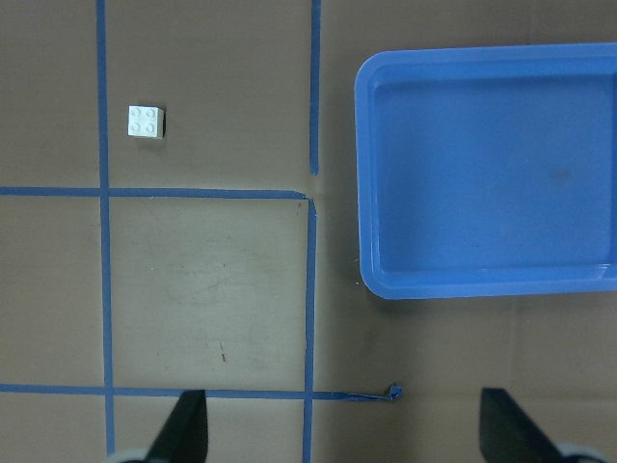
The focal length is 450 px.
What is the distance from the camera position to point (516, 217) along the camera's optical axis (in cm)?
51.3

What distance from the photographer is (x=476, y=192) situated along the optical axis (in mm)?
511

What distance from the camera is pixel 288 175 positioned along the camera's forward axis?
1.683 ft

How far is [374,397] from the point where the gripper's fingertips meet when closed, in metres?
0.407

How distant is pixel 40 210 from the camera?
1.703 ft

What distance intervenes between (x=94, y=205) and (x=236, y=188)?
0.547 ft

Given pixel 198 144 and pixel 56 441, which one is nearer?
pixel 198 144

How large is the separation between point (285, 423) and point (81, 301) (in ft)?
0.936

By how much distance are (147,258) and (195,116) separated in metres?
0.174

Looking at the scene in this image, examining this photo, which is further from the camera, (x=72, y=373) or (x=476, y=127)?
(x=72, y=373)

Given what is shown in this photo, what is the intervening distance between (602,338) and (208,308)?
1.534 feet

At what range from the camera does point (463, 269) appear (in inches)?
20.43

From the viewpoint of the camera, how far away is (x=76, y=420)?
54.3cm

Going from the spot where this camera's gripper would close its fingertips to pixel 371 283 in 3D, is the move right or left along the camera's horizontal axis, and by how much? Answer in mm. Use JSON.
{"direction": "right", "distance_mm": 53}

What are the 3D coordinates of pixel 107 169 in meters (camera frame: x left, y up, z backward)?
(0.237, 0.071, -0.514)

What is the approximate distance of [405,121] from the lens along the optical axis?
1.653ft

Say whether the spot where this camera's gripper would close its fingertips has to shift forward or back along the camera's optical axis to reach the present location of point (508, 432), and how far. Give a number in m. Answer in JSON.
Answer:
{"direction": "back", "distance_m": 0.036}

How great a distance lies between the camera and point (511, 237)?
1.691 feet

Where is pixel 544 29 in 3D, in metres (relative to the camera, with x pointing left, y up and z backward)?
(-0.258, 0.224, -0.494)

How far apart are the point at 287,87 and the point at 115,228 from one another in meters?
0.258

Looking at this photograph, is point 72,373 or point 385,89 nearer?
point 385,89

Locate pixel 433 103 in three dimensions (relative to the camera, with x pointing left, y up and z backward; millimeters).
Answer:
(-136, 143, -502)

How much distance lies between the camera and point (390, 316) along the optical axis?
52.7 cm

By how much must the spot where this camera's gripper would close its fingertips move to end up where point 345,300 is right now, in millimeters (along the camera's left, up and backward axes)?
(-27, -24, -365)

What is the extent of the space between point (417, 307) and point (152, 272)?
315mm
